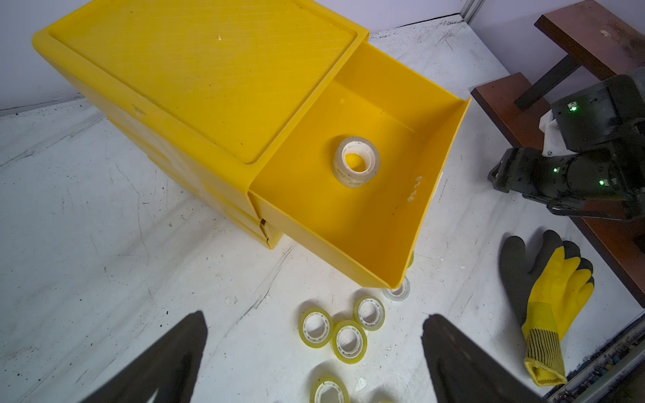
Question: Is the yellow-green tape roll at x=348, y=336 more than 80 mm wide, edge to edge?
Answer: no

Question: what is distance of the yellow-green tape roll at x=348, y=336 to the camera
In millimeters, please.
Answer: roughly 319 mm

